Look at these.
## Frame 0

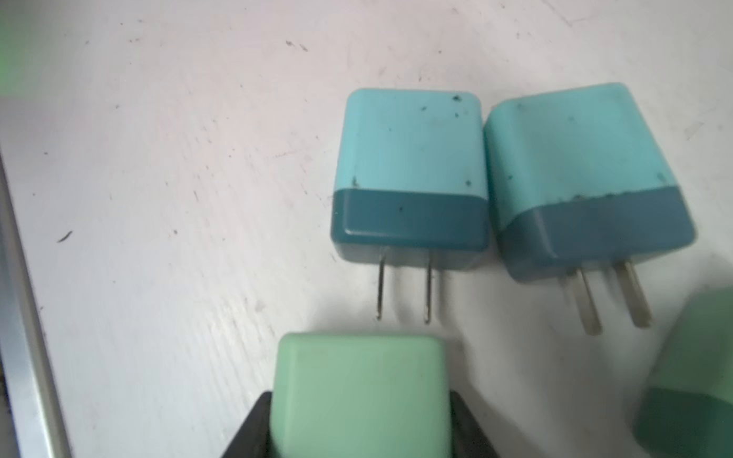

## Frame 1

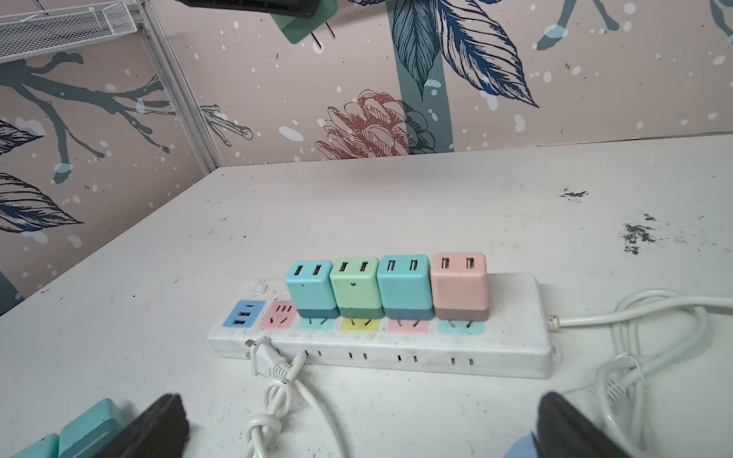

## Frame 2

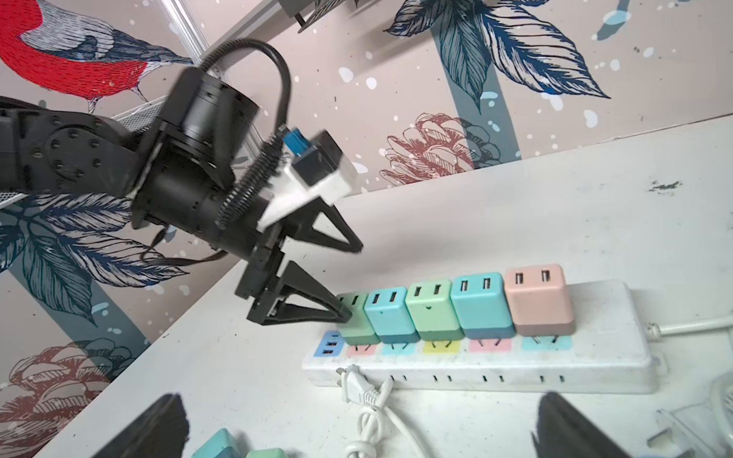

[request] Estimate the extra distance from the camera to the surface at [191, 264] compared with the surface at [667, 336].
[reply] 55.2 cm
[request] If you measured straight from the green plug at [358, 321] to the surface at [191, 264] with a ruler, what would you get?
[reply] 62.0 cm
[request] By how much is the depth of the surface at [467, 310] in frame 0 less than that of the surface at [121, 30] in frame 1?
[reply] 59.3 cm
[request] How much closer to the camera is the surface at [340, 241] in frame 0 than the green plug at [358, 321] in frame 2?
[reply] 25.9 cm
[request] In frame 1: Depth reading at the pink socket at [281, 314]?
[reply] 34.6 cm
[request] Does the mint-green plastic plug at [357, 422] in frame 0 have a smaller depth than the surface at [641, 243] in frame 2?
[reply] Yes
